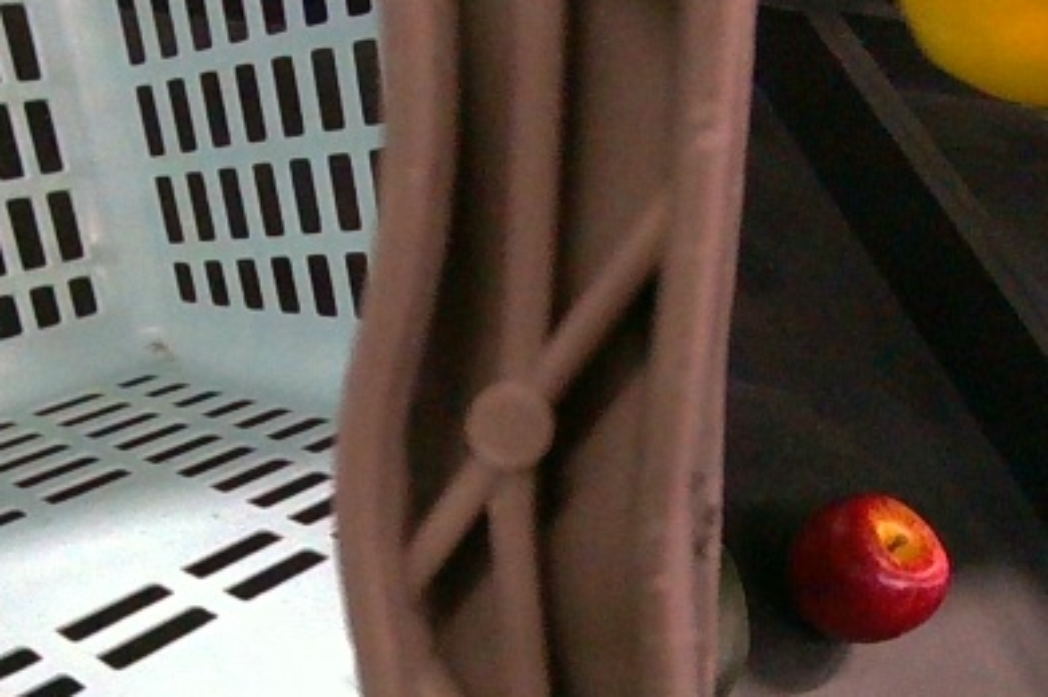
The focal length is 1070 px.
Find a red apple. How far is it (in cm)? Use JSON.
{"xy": [869, 566], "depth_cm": 55.3}
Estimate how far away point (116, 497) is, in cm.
27.9
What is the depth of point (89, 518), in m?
0.272
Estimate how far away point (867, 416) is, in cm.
72.1
